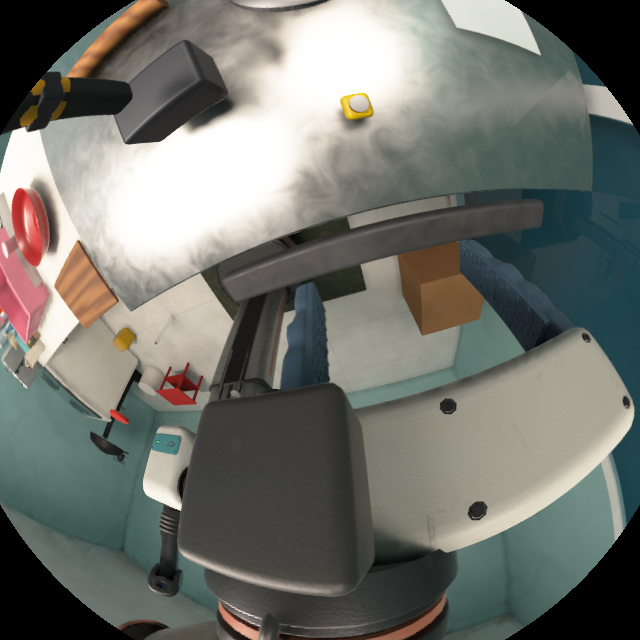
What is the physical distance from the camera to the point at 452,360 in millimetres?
2101

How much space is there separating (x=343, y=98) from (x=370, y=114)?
0.131ft

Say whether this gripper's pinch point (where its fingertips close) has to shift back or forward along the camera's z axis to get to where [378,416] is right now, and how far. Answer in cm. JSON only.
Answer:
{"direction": "back", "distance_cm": 8.7}

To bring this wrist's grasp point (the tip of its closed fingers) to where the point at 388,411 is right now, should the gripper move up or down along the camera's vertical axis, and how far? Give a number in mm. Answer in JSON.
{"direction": "down", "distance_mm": 38}

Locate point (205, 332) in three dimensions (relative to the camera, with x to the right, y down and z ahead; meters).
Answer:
(-1.007, 0.110, 1.781)

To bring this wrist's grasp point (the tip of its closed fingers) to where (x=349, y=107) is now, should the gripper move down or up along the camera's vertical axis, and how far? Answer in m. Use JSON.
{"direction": "up", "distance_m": 0.245}

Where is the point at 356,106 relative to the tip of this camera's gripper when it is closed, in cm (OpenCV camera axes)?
(4.3, -24.0, 4.1)

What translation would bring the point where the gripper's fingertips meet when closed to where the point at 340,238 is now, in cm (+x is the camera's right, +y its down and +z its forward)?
(3.1, -10.8, 18.6)

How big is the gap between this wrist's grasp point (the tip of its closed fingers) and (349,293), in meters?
1.410

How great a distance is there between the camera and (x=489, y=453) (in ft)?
0.103

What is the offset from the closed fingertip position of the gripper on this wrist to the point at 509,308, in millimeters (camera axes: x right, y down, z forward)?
(89, 10, -58)

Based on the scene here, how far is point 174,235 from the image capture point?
318 mm

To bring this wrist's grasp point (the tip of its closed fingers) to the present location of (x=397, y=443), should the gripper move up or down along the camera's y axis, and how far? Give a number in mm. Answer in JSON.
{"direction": "down", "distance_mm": 43}

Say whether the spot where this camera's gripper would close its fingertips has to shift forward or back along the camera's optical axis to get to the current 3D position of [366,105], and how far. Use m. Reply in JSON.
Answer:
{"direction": "forward", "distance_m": 0.039}

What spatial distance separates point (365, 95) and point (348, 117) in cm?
4.0

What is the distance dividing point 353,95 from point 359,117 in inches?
1.29

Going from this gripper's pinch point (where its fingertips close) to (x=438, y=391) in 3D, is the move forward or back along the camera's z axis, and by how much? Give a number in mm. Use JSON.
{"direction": "back", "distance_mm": 87}

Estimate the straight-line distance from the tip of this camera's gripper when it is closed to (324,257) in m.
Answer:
0.221

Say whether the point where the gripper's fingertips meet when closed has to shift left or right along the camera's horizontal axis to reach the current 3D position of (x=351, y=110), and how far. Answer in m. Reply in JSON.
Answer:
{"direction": "right", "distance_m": 0.038}

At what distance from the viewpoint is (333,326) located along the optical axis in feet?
5.723
